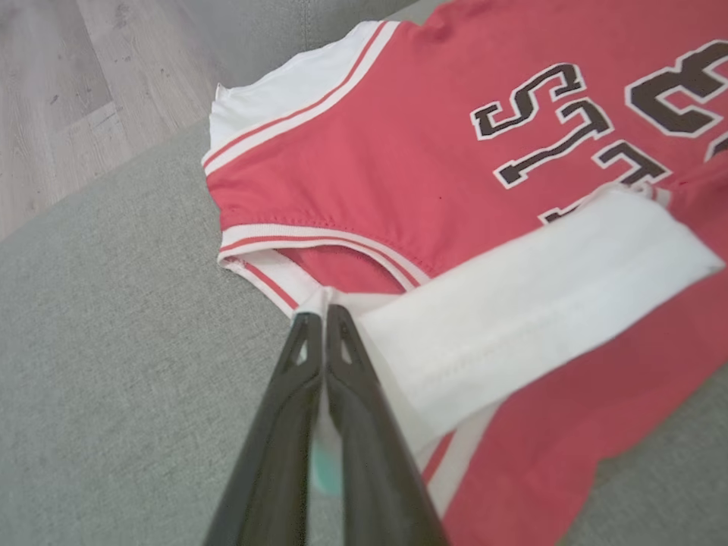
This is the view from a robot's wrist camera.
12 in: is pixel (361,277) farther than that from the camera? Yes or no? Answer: No
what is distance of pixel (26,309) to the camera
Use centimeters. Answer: ~20.4 cm
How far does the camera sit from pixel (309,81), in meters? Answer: ~0.250 m
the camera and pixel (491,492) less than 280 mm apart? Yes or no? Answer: Yes
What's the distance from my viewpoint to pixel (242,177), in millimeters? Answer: ~206 mm
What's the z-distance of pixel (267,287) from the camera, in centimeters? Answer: ~18.0 cm
